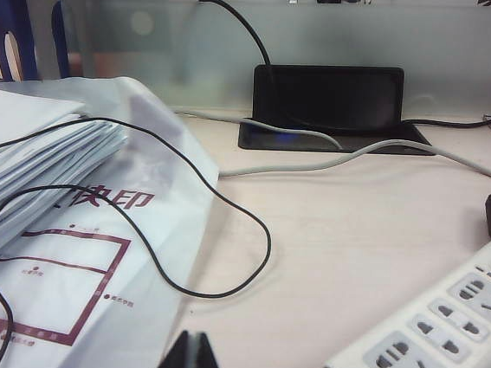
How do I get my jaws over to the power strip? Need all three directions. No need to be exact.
Measured from the fingertips in the gripper frame, the power strip lies 13 cm right, 12 cm down and 9 cm forward.
